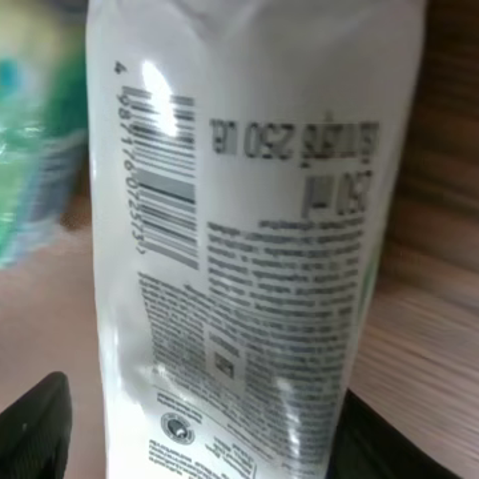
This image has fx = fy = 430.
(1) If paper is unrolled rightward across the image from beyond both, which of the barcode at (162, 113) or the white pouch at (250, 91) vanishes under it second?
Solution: the white pouch
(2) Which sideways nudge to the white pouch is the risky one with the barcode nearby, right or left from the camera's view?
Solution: left
